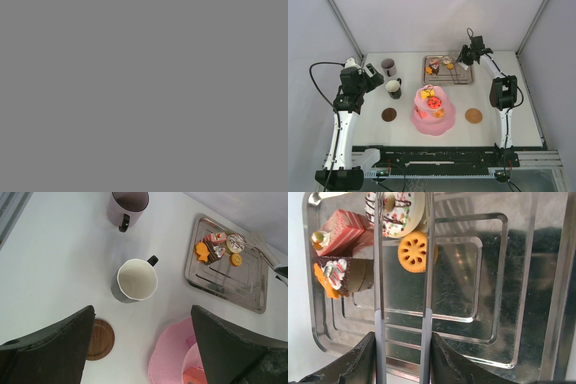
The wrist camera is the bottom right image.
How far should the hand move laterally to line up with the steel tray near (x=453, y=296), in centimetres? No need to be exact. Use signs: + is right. 5
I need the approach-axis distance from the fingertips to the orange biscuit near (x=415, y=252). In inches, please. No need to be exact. 5
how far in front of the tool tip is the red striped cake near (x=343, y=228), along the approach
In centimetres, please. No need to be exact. 16
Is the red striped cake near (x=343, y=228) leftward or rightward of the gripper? left
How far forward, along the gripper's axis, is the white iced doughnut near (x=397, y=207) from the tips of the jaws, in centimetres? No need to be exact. 14
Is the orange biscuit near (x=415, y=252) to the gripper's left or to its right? right
